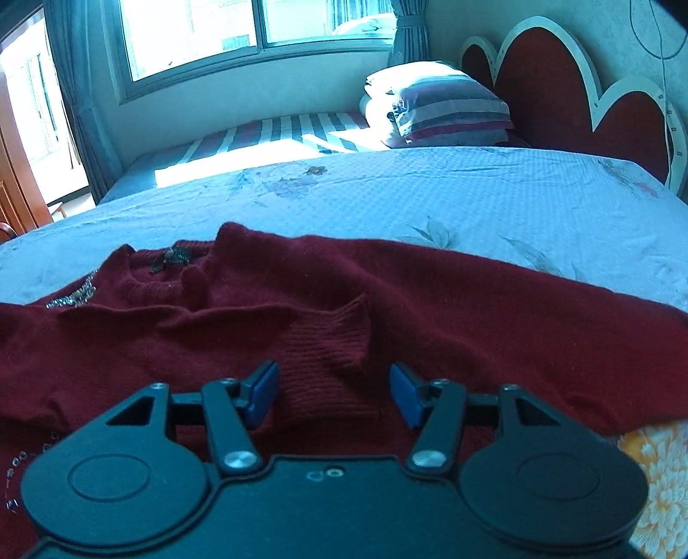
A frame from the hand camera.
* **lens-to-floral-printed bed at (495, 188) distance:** 0.326 m
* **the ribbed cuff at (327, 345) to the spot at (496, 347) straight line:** 0.100 m
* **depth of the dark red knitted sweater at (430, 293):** 0.204 m
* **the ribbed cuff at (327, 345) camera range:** 0.171 m
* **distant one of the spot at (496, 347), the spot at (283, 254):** the spot at (283, 254)
